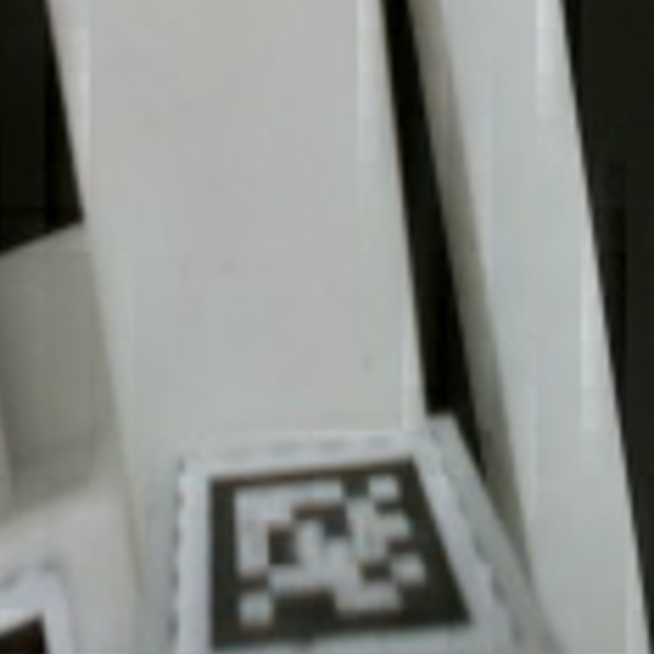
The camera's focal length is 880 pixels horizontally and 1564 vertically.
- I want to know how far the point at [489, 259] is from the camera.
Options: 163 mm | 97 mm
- 163 mm
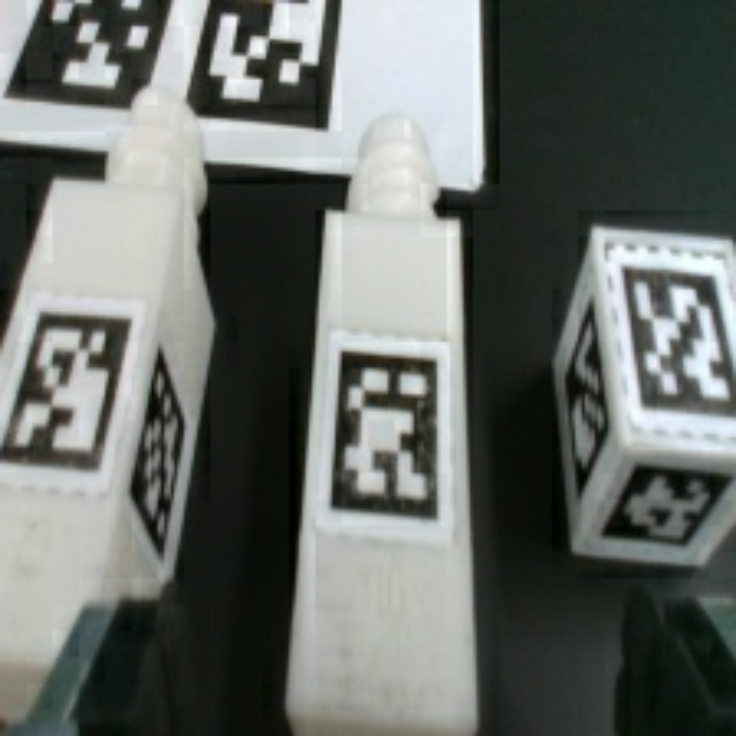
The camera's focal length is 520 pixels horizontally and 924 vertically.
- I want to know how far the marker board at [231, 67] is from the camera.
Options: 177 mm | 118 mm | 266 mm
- 177 mm
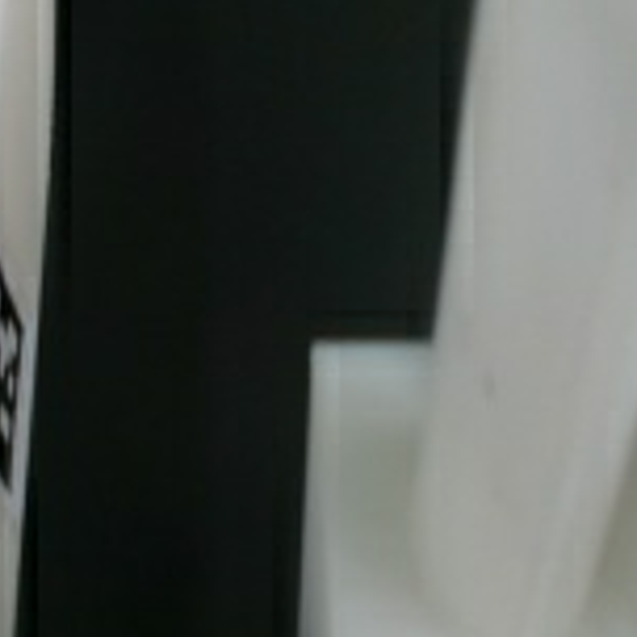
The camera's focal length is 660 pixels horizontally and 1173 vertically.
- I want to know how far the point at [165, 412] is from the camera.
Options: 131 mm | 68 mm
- 131 mm
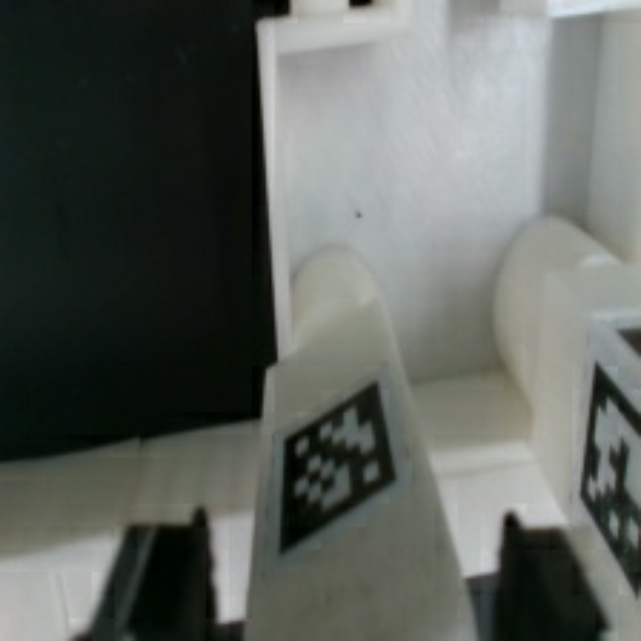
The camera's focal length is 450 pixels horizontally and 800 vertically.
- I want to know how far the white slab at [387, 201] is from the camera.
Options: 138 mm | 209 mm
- 138 mm
